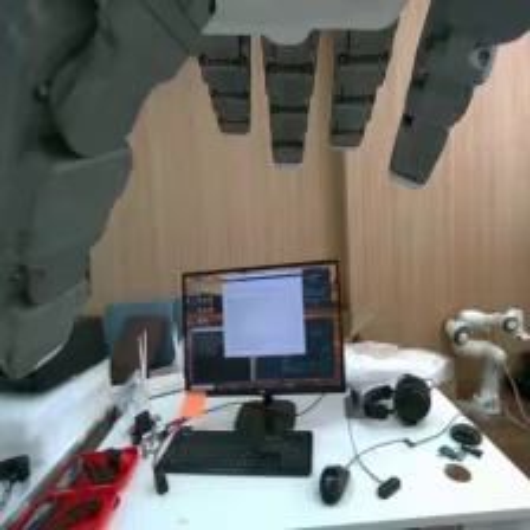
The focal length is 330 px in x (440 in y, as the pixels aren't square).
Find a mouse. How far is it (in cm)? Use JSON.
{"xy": [334, 481], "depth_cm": 77.1}
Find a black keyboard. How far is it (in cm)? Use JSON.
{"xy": [190, 450], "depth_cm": 96.4}
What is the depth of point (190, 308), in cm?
112.2
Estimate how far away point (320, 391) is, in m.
1.042
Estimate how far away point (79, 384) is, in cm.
116.4
